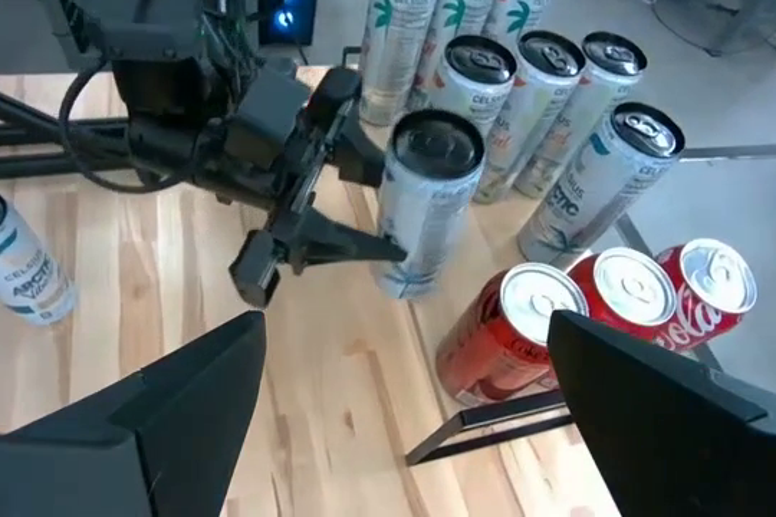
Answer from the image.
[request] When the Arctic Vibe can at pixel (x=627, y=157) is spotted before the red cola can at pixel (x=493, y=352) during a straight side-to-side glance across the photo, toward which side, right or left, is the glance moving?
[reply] left
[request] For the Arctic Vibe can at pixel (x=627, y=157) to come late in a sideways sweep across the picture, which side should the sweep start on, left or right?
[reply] left
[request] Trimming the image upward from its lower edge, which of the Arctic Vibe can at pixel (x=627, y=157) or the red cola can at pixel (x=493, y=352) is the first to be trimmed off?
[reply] the red cola can
